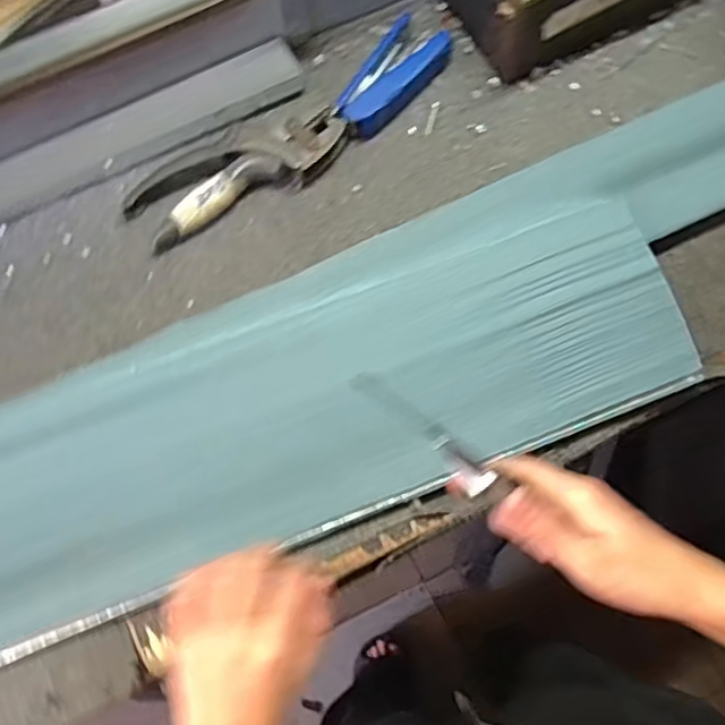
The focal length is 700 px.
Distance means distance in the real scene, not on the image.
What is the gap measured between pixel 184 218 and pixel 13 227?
0.450ft

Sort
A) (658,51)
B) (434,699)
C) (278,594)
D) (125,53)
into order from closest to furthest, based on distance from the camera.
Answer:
(278,594) → (125,53) → (658,51) → (434,699)

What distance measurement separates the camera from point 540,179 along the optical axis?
513mm

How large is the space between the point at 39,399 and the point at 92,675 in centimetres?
18.7

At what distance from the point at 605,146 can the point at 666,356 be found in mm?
158

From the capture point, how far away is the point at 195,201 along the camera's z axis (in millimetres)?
525

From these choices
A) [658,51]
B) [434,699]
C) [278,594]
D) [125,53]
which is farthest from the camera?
[434,699]

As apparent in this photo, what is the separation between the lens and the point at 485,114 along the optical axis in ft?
1.87

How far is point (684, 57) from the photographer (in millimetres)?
592

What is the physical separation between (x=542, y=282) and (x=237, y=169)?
240 millimetres

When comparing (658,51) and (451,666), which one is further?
(451,666)

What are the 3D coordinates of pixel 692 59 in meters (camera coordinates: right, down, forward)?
(0.272, -0.249, 0.590)

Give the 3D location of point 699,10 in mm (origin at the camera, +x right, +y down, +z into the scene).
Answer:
(285, -298, 608)

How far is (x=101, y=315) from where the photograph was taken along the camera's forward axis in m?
0.51

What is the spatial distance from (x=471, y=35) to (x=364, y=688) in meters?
1.01

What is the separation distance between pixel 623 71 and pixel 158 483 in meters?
0.49

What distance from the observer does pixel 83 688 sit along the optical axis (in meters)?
0.43

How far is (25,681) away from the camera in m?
0.43

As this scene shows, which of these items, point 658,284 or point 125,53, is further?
point 125,53

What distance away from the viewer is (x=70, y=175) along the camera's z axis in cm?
54.8

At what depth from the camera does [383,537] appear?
46.0 cm

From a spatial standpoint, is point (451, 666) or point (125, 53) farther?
point (451, 666)

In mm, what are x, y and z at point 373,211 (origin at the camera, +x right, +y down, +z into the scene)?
(8, -117, 545)
